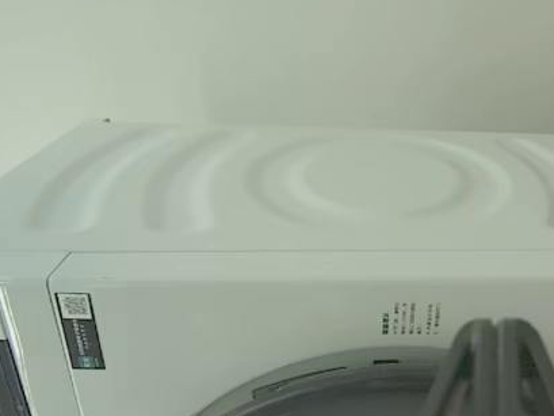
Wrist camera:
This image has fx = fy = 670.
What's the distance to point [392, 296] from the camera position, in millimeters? 398
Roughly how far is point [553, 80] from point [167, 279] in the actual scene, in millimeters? 634
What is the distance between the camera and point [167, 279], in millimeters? 420
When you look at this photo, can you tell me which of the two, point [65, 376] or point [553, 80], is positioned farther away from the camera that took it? point [553, 80]
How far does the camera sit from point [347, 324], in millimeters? 406
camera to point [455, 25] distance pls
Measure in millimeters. 830
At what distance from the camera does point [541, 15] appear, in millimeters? 811
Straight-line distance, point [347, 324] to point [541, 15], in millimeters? 588
